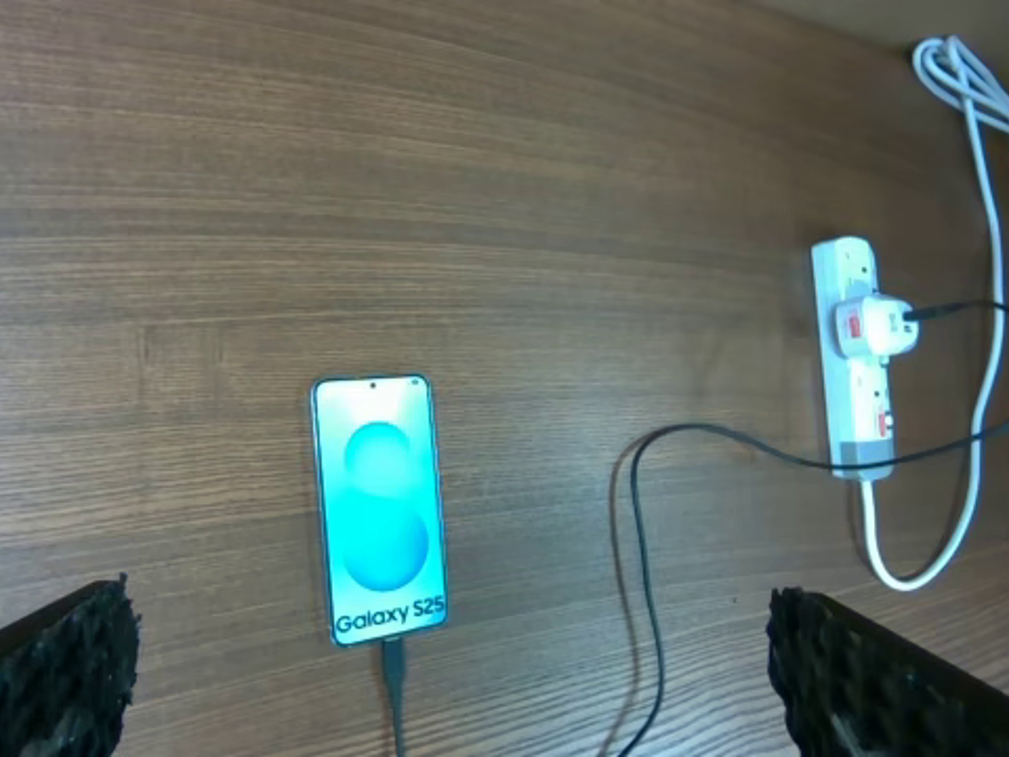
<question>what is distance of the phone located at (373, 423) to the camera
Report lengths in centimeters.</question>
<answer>38.5 cm.</answer>
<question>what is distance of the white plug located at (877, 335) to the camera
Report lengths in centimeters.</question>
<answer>53.6 cm.</answer>
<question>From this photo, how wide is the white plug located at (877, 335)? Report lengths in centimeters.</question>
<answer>6.3 cm.</answer>
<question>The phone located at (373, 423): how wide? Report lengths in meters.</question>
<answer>0.069 m.</answer>
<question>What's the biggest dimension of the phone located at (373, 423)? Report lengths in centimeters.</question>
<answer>14.3 cm.</answer>
